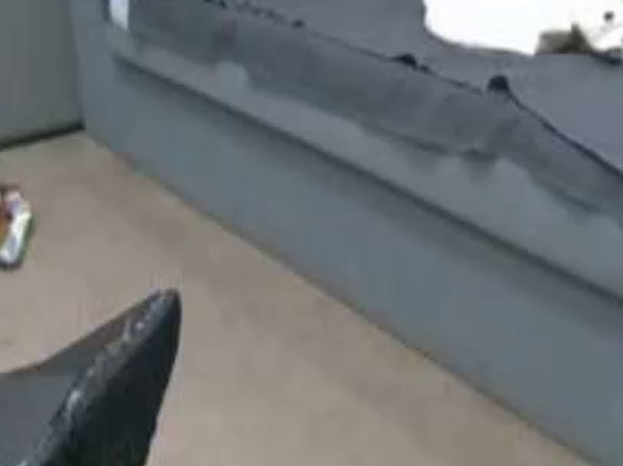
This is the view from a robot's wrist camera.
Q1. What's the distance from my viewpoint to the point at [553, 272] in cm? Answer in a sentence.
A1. The distance from the camera to the point at [553, 272] is 77.4 centimeters.

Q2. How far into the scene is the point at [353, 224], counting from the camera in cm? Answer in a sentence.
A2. As far as I can tell, the point at [353, 224] is 103.3 centimeters from the camera.

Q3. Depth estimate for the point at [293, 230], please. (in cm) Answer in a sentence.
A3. The point at [293, 230] has a depth from the camera of 115.1 centimeters.

